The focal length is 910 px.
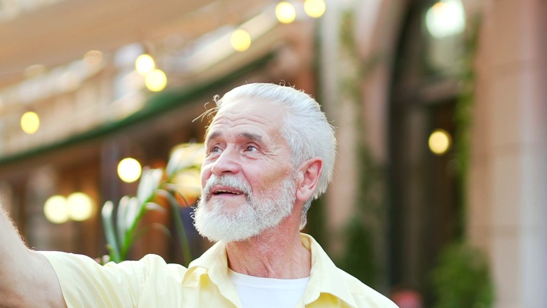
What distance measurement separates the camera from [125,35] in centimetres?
753

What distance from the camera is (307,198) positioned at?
233 cm

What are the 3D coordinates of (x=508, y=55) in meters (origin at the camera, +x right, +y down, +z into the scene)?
(1.71, -0.72, 6.60)

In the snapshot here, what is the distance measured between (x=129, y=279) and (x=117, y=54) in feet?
26.1

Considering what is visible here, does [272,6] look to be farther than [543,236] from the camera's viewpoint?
Yes

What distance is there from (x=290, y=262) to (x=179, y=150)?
65.9 inches

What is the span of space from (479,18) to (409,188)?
2.47 metres

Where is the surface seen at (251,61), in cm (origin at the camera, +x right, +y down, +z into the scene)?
(-26, -108, 1074)

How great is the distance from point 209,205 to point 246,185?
10 centimetres

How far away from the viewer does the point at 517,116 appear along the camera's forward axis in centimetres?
651

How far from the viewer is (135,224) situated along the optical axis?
334 centimetres

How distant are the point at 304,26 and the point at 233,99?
8360mm

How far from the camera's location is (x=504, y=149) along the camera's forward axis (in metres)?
6.63

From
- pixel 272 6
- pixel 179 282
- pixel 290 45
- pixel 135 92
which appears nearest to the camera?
pixel 179 282

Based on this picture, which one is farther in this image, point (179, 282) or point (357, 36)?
point (357, 36)

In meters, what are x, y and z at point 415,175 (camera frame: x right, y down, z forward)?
(1.41, 0.21, 9.01)

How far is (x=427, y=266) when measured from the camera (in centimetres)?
875

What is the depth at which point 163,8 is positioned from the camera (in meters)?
7.08

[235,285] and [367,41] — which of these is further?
[367,41]

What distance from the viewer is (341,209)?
32.7ft

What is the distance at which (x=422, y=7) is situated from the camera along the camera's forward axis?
8739mm

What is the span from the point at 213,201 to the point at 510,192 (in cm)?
480

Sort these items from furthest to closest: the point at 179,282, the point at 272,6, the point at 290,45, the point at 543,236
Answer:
1. the point at 290,45
2. the point at 272,6
3. the point at 543,236
4. the point at 179,282
